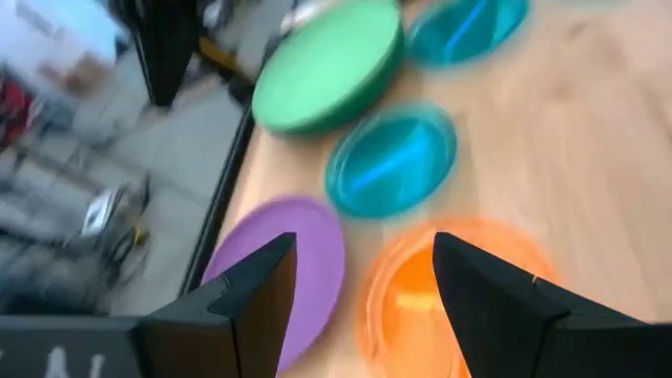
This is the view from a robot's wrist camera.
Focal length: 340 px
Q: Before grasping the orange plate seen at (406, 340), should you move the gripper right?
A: Yes.
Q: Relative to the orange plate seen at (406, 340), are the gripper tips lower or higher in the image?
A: Higher.
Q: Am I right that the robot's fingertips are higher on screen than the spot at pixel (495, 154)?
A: No.
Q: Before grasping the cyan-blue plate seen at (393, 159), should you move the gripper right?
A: Yes.
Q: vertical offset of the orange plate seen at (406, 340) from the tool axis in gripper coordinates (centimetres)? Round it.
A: Down by 15 cm.
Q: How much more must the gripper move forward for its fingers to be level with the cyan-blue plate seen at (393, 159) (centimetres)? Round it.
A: 28 cm.
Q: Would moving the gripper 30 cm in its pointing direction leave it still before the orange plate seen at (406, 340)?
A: No.
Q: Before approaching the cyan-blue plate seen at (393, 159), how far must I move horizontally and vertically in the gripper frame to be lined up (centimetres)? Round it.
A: Right by 5 cm, then down by 4 cm.
